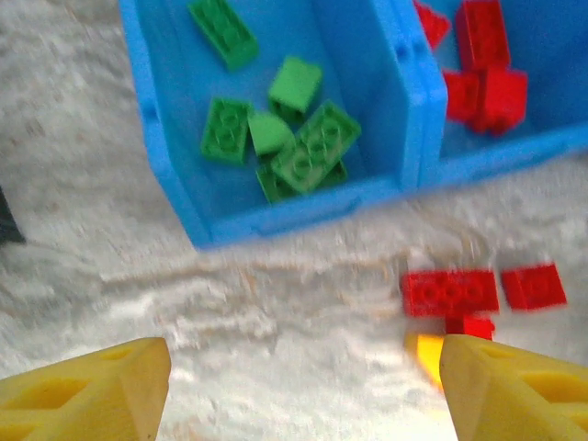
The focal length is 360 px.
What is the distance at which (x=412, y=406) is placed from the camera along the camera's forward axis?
0.866ft

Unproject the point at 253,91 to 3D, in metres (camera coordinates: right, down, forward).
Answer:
(-0.039, -0.113, 0.313)

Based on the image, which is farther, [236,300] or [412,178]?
[236,300]

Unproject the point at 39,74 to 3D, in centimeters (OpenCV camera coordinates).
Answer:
(-23.1, -13.1, 31.8)

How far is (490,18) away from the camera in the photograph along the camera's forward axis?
30.6cm

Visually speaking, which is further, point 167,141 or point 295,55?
point 295,55

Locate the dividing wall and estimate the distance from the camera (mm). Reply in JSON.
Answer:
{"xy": [403, 93], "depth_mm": 198}

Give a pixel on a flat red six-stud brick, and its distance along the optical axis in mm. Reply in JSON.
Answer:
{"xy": [450, 292], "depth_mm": 261}

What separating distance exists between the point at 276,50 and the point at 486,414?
1.051 feet

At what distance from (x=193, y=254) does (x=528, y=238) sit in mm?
272

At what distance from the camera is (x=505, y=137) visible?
0.306m

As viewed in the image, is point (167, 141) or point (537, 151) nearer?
point (167, 141)

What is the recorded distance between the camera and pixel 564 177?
0.303m

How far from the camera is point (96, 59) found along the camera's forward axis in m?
0.322

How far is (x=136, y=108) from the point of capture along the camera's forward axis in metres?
0.312

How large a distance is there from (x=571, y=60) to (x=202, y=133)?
28.8cm

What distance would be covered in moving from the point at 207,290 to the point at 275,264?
0.057 meters

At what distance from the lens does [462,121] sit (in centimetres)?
30.7

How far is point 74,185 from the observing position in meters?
0.297
